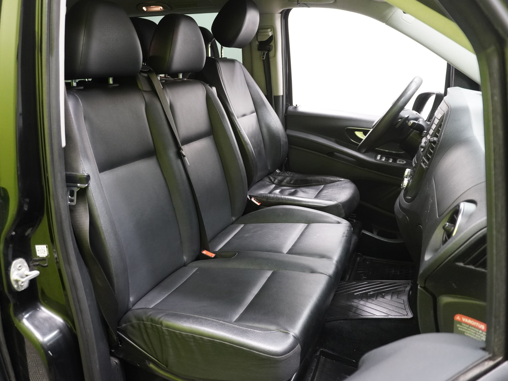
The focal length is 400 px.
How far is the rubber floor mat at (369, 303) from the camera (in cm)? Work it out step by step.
Edge pixels: (325, 317), (412, 314)
Real size ≈ 32.6 cm
Size in pixels = √((412 − 325)² + (317 − 314)²) = 87 px
Distance = focal length × real size ÷ size in pixels = 400 × 32.6 ÷ 87 = 149.9 cm
